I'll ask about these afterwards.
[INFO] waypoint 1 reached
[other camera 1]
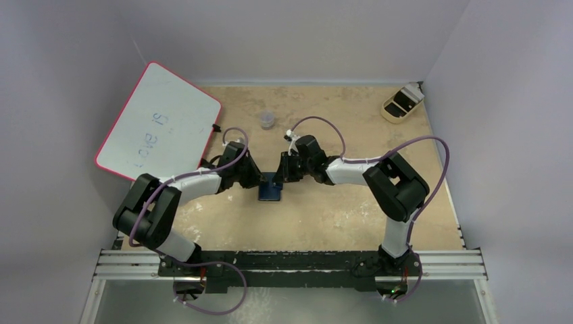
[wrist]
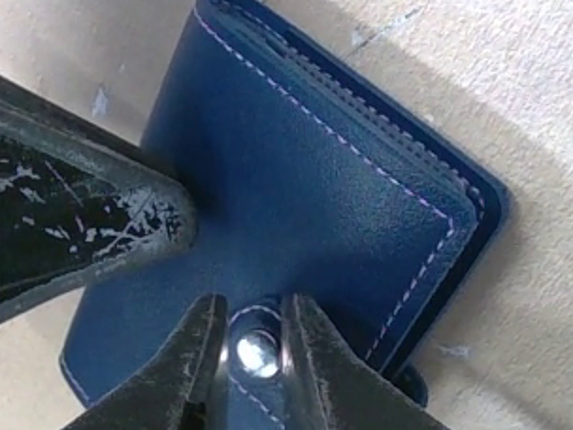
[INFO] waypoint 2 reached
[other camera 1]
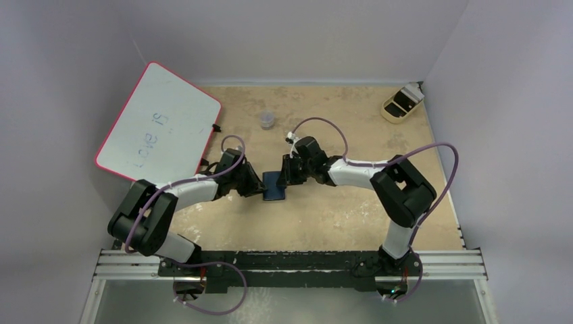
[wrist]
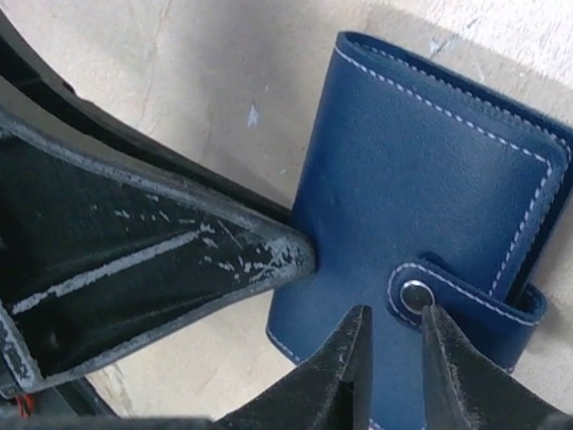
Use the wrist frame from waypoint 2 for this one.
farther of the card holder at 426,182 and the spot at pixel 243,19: spot at pixel 243,19
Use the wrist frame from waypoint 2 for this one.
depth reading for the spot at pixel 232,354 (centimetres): 25.7
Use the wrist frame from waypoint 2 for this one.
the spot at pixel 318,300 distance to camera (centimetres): 18.2
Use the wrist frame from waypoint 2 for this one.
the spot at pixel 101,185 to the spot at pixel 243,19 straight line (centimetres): 8.2
